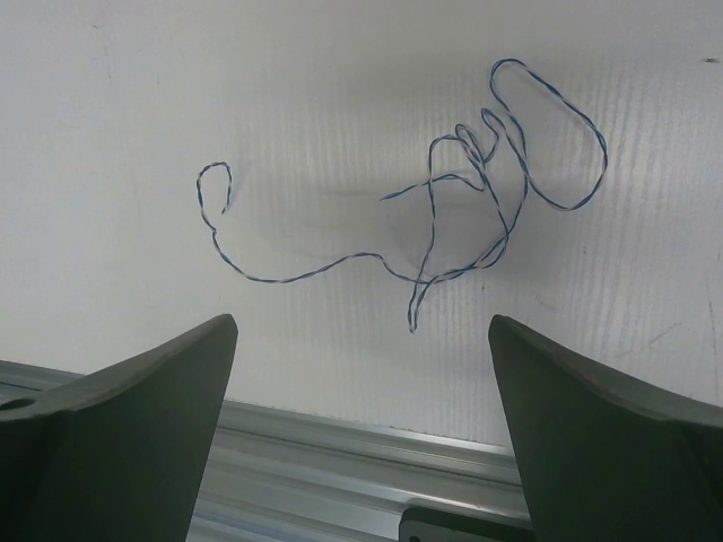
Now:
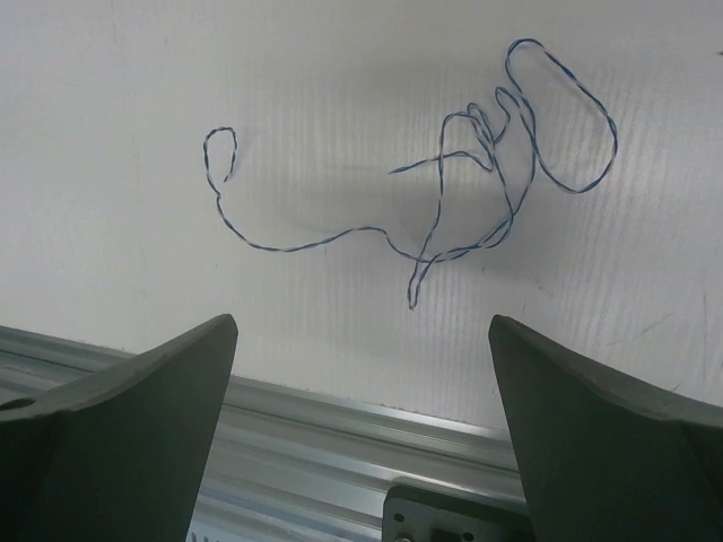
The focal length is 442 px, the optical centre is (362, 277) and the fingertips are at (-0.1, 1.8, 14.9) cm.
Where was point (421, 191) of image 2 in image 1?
[415, 214]
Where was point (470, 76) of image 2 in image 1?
[456, 97]
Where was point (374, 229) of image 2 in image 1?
[370, 255]
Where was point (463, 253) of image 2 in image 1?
[461, 273]
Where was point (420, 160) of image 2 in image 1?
[411, 185]
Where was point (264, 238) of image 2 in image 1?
[262, 271]
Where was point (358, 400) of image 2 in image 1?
[367, 422]
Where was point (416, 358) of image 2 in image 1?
[421, 379]
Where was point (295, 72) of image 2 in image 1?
[285, 103]
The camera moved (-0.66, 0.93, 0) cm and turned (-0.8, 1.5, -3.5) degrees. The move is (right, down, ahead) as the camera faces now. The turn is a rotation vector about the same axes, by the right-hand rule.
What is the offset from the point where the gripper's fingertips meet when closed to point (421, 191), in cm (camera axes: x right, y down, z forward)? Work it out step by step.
Same point in image 1: (415, 214)
Lens distortion: small
Corrected for the turn = (415, 214) rotated by (0.8, -1.5, 3.5) degrees = (407, 211)
Shift in y = 211 - 191 = 20 px
Pixels from centre = 211 - 277 = -66 px
Depth = (focal length × move down - pixels from centre × move ahead) / shift = (442 × 0.93 - (-66) × 0) / 20 = (411.06 - 0) / 20 = 411.06 / 20 = 20.6 cm
Right of the camera = (x - centre x) × depth / focal length = (421 - 362) × 20.6 / 442 = 2.7 cm
Down from the camera = (y - centre y) × depth / focal length = (191 - 277) × 20.6 / 442 = -4.0 cm
From the fingertips = (right, down, depth) - fingertips = (2.7, -4.0, 20.6) - (-0.1, 1.8, 14.9) = (2.8, -5.8, 5.7) cm
Between the fingers? no
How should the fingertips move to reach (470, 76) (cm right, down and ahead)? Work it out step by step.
Same point in image 1: (456, 97)
Lens distortion: small
Corrected for the turn = (456, 97) rotated by (0.8, -1.5, 3.5) degrees = (455, 97)
Shift in y = 97 - 76 = 21 px
Pixels from centre = 97 - 277 = -180 px
Depth = (focal length × move down - pixels from centre × move ahead) / shift = (442 × 0.93 - (-180) × 0) / 21 = (411.06 - 0) / 21 = 411.06 / 21 = 19.6 cm
Right of the camera = (x - centre x) × depth / focal length = (470 - 362) × 19.6 / 442 = 4.8 cm
Down from the camera = (y - centre y) × depth / focal length = (76 - 277) × 19.6 / 442 = -8.9 cm
From the fingertips = (right, down, depth) - fingertips = (4.8, -8.9, 19.6) - (-0.1, 1.8, 14.9) = (4.9, -10.7, 4.7) cm
Between the fingers? no
